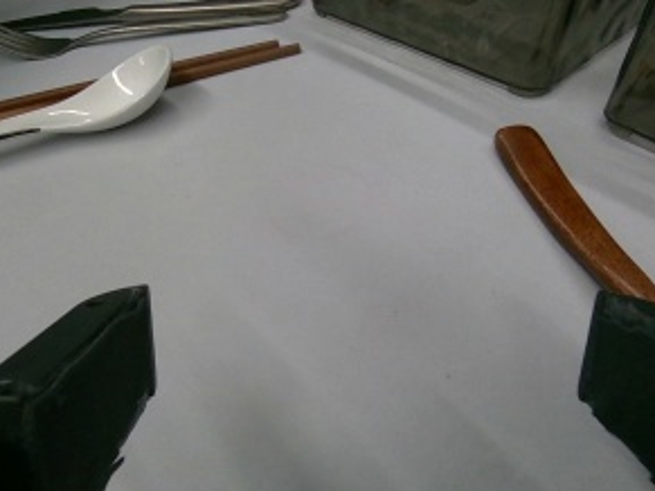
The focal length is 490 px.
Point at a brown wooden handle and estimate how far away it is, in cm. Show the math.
Position in the image: (568, 208)
Endpoints: (558, 238), (592, 211)
Span in pixels = √((592 − 558)² + (238 − 211)²) = 43 px
Actual span ≈ 1.4 cm
Depth = focal length × actual span ÷ span in pixels = 490 × 1.4 ÷ 43 = 16.0 cm
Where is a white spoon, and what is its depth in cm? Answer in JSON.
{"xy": [52, 113], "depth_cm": 22.4}
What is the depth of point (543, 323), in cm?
13.9
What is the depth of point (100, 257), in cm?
17.9
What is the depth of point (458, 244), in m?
0.161
